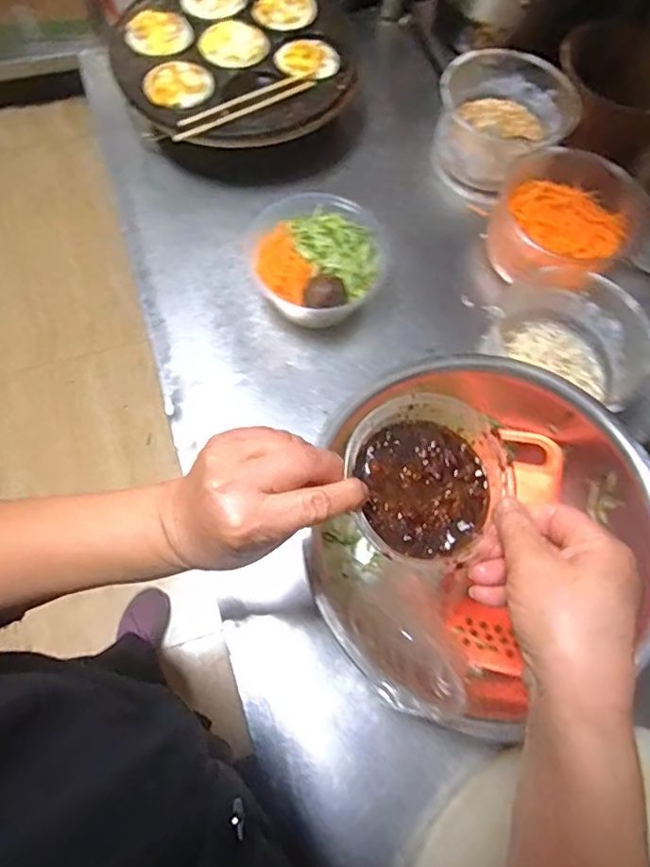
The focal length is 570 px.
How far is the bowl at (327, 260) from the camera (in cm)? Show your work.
Edges: (250, 260), (388, 260)
Real span ~ 16.9 cm
Span in the image = 388 - 250 = 138 px
Distance from the camera = focal length * real span / span in the image = 570 * 16.9 / 138 = 69.8 cm
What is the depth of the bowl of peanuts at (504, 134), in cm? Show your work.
Edges: (488, 49), (488, 206)
Real span ~ 22.1 cm
Span in the image = 206 - 49 = 157 px
Distance from the camera = focal length * real span / span in the image = 570 * 22.1 / 157 = 80.2 cm
